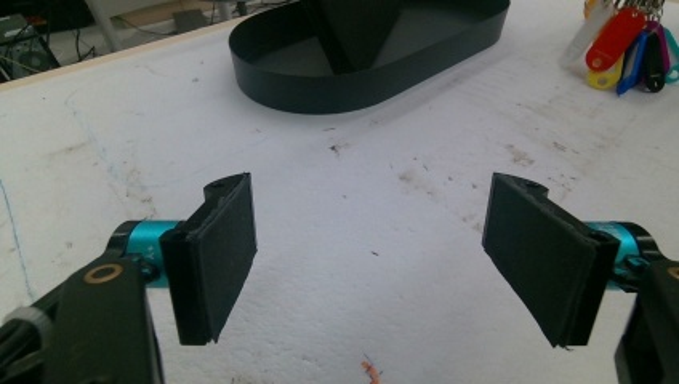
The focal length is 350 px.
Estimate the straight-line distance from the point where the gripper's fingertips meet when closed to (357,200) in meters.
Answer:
0.082

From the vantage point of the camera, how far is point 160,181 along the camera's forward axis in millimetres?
210

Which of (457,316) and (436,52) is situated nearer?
(457,316)

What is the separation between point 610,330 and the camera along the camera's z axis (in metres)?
0.140

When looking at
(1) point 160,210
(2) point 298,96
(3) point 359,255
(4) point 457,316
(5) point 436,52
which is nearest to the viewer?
(4) point 457,316

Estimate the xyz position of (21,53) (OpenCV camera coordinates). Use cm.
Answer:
(-111.4, -48.6, 121.1)

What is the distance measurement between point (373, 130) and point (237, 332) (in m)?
0.156

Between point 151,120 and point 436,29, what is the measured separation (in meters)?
0.294

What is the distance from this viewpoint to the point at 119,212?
0.193 m

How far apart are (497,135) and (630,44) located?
5.39 inches

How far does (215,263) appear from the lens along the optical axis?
0.076m

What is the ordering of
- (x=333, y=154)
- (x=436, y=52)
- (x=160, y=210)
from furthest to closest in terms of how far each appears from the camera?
(x=436, y=52)
(x=333, y=154)
(x=160, y=210)

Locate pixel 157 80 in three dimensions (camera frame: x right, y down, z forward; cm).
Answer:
(-15.9, -9.8, 30.2)

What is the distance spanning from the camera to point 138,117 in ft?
0.856

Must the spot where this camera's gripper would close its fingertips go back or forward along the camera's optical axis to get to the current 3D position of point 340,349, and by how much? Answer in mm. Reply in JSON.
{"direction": "forward", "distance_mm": 25}

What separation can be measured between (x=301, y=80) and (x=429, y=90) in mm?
107

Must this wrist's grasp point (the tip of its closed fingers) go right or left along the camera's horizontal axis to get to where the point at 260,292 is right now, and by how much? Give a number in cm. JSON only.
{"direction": "left", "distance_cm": 4.5}

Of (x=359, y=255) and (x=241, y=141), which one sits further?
(x=241, y=141)

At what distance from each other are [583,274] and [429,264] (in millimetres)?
98

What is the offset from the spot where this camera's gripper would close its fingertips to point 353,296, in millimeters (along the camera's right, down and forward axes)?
(-4, 39, 41)

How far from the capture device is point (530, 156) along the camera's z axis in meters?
0.219

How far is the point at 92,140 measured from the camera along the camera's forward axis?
242 mm

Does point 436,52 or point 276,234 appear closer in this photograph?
point 276,234

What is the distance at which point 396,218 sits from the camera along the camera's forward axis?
18.6 centimetres

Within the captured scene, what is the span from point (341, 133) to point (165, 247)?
184 mm

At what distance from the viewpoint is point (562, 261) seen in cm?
7.5

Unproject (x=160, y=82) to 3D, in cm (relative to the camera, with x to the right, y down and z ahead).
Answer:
(-15.5, -9.5, 29.9)
